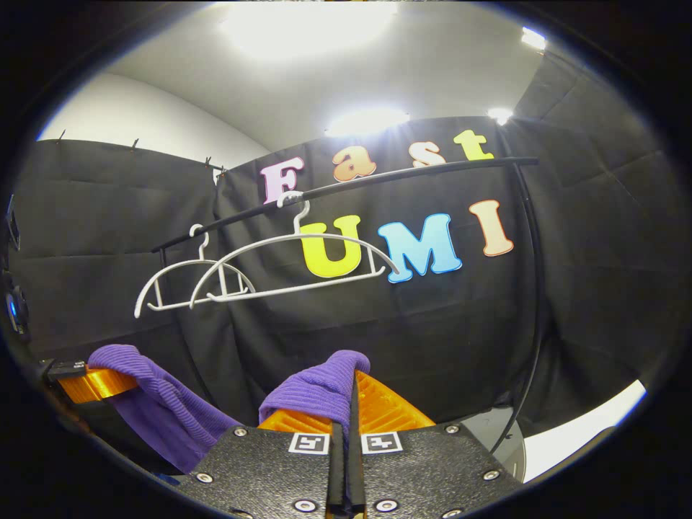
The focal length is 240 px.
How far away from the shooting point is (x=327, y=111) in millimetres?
2270

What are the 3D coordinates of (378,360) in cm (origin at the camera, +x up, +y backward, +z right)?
(-50.6, -93.0, 14.3)

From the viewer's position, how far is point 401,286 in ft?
3.133

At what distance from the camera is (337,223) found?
1.074 metres

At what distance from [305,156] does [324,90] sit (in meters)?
1.579

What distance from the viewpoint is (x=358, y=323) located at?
0.965m

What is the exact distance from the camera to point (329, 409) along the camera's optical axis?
8.5cm

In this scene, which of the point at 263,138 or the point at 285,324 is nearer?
the point at 285,324

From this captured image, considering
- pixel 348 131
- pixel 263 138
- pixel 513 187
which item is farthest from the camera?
pixel 263 138

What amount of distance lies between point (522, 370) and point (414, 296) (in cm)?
81.2

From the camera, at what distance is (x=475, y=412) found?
2.794ft

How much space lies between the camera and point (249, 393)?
99.2cm

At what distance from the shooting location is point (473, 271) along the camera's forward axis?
896 millimetres

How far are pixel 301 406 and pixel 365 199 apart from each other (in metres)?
1.066

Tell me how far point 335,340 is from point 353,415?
0.948 metres

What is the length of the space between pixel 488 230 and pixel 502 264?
18.6 cm

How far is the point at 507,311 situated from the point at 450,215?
57.1cm

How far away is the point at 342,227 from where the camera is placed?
1.067m

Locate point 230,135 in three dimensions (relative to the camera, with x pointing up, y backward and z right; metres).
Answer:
(1.783, -2.227, -1.447)

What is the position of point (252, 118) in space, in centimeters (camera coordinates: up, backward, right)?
(196.8, -214.9, -113.7)

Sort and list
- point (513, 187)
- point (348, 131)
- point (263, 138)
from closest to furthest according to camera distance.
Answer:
point (513, 187), point (348, 131), point (263, 138)
